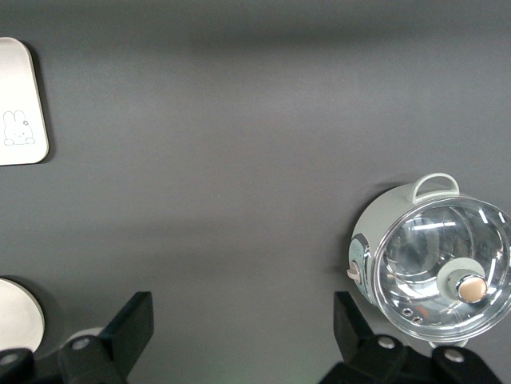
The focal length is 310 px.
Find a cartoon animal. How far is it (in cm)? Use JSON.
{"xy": [18, 131], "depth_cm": 57.7}
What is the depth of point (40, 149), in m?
0.582
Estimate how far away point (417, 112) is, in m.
0.569
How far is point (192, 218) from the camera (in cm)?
61.2
